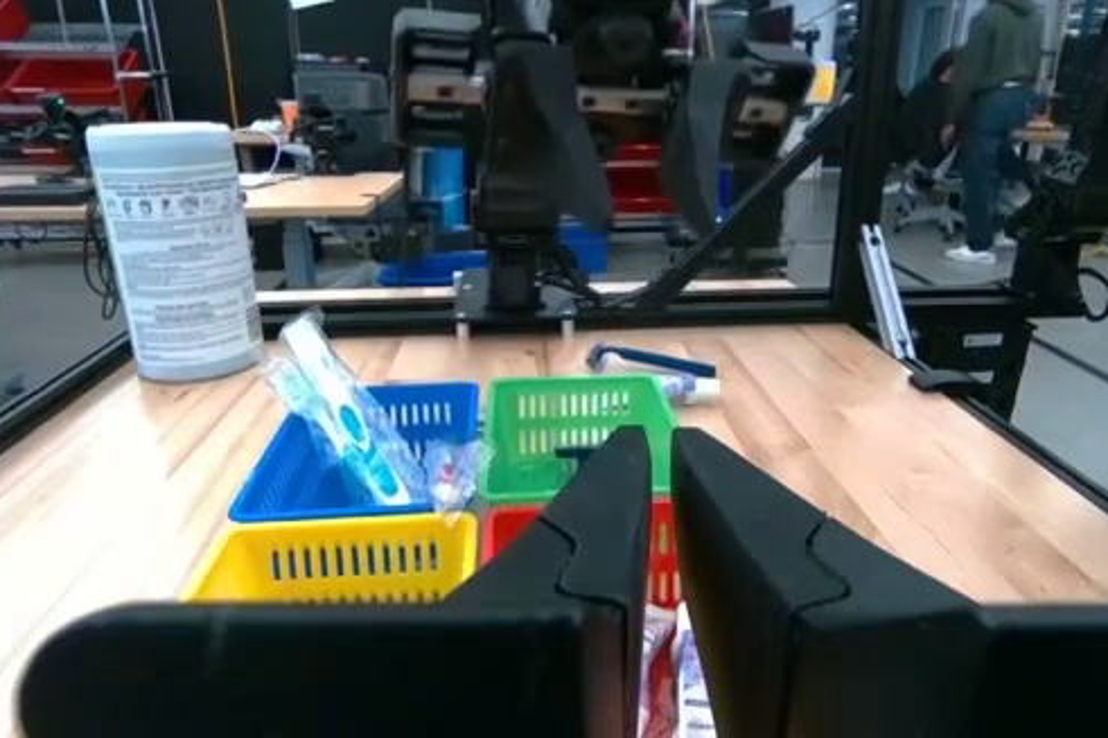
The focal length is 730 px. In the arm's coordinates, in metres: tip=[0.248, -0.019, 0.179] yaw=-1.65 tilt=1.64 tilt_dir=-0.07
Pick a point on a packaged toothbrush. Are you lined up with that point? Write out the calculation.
Packaged toothbrush: at (337, 402)
Spot straight below the gripper: below the image
Gap right in the image ~ -0.160 m
Gap up in the image ~ 0.294 m
Image right, in the arm's axes = (cos(yaw), sin(yaw)) = (cos(-1.65), sin(-1.65)) = (-0.079, -0.997)
Image up, in the arm's axes = (-sin(yaw), cos(yaw)) = (0.997, -0.079)
Move = gap right * image right + gap up * image up = -0.160 * (-0.079, -0.997) + 0.294 * (0.997, -0.079) = (0.306, 0.136) m
Goal = tip + move = (0.248, -0.019) + (0.306, 0.136) = (0.554, 0.117) m
Distance to move = sqrt(0.306**2 + 0.136**2) = 0.335 m
Lined up (within 0.02 m)? 0.335 >= 0.02, so no
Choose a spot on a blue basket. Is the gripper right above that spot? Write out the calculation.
Blue basket: at (280, 481)
Spot straight below the gripper: below the image
Gap right in the image ~ -0.174 m
Gap up in the image ~ 0.243 m
Image right, in the arm's axes = (cos(yaw), sin(yaw)) = (cos(-1.65), sin(-1.65)) = (-0.079, -0.997)
Image up, in the arm's axes = (-sin(yaw), cos(yaw)) = (0.997, -0.079)
Move = gap right * image right + gap up * image up = -0.174 * (-0.079, -0.997) + 0.243 * (0.997, -0.079) = (0.256, 0.154) m
Goal = tip + move = (0.248, -0.019) + (0.256, 0.154) = (0.504, 0.135) m
Distance to move = sqrt(0.256**2 + 0.154**2) = 0.299 m
Lined up (within 0.02 m)? 0.299 >= 0.02, so no
